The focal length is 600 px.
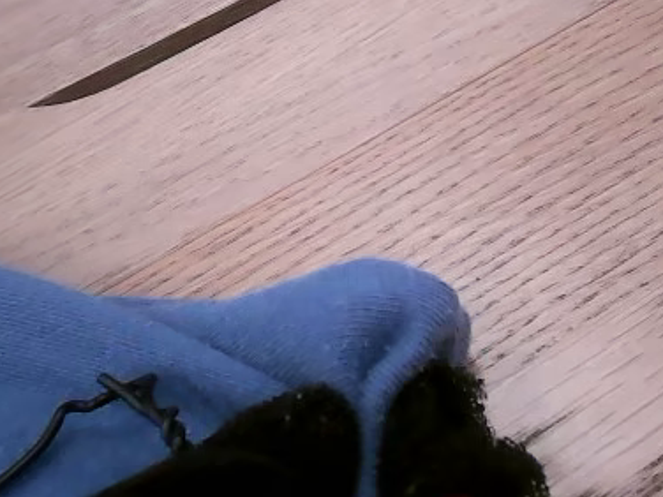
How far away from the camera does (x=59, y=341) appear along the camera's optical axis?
0.381ft

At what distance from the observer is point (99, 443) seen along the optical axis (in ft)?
0.37

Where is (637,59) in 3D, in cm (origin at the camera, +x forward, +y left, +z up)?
(14.0, -7.3, 4.5)

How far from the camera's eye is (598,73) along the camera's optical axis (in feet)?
0.46

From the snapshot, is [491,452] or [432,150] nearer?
[491,452]

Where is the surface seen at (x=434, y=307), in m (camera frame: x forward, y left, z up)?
(0.108, -0.018, -0.010)

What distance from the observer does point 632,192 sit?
128 millimetres

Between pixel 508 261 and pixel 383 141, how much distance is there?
0.04 meters

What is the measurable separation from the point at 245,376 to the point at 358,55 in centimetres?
9.2

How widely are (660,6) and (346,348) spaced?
0.386 feet

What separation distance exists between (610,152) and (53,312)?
0.12 m

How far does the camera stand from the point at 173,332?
0.11 m

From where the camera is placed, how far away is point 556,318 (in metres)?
0.12

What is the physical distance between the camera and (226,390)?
0.358ft

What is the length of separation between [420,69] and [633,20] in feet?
0.17

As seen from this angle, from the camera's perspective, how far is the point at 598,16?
0.15 meters

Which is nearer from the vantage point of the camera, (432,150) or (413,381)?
(413,381)

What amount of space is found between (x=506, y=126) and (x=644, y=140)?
2.9cm

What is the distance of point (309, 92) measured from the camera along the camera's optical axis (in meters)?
0.16

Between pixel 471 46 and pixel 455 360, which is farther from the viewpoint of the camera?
pixel 471 46

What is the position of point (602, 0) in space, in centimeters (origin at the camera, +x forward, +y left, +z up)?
(14.9, -7.0, 6.4)
